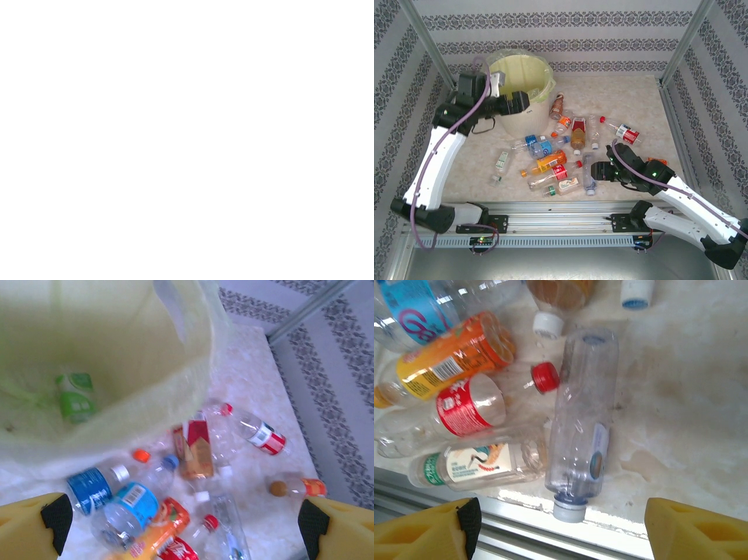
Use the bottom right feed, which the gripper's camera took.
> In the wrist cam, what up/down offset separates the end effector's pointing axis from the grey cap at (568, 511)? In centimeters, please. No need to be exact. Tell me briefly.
Approximately 9 cm down.
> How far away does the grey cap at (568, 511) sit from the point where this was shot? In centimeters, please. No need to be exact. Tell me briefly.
Roughly 21 cm.
